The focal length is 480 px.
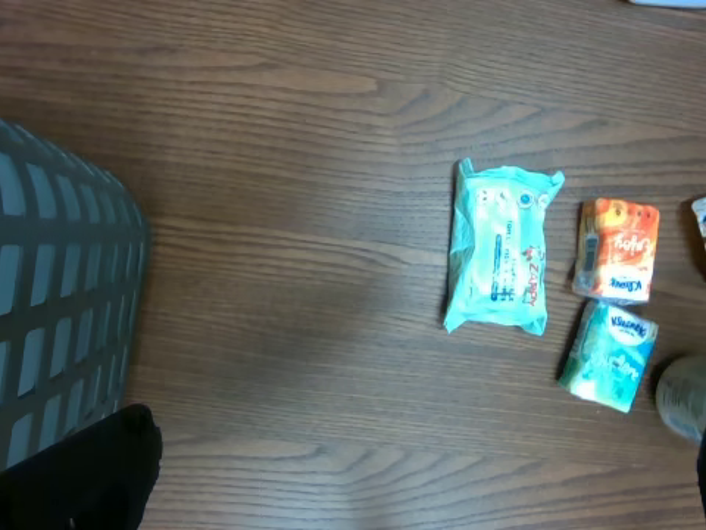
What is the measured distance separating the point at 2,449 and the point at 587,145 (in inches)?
15.73

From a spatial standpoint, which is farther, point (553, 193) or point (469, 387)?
point (469, 387)

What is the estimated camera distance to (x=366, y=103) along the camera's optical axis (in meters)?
0.362

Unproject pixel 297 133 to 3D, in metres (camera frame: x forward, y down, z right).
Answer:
(0.363, -0.098, -0.040)

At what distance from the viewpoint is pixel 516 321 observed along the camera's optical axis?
0.354 meters

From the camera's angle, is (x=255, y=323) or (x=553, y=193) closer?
(x=553, y=193)

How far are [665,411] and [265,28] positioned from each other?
431 millimetres

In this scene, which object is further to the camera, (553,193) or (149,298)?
(149,298)

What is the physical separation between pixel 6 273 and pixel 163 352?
208 millimetres

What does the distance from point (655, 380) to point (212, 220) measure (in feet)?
1.250

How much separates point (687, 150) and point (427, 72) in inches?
8.82

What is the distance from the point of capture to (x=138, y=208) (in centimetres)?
33.5

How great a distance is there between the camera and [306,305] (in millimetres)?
371

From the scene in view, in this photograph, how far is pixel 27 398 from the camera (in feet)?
0.679

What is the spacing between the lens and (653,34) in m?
0.359

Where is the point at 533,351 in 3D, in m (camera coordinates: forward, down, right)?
(0.374, 0.070, 0.146)

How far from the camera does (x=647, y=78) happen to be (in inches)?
14.23

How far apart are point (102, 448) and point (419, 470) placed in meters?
0.339

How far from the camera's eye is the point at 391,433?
0.378 m

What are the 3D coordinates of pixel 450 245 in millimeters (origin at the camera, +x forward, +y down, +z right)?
(368, -15, 77)

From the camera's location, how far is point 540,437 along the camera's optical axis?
379mm
